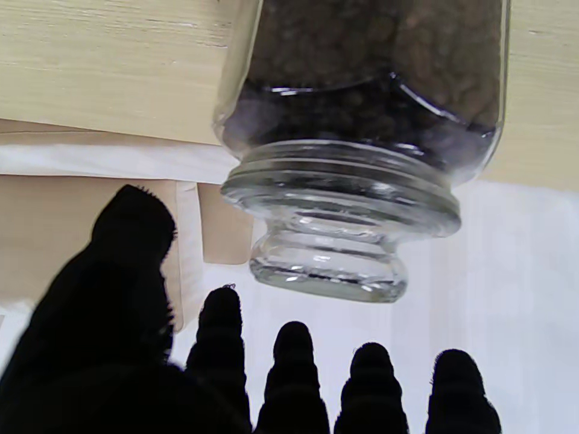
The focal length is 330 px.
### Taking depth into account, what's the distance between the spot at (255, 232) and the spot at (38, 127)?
40.1 cm

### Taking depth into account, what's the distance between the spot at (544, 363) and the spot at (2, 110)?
84.9 cm

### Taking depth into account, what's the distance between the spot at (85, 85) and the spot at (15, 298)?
30.5 cm

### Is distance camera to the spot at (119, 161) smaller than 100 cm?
Yes

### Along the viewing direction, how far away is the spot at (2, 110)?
52.0 cm

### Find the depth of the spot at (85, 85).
39.7 cm

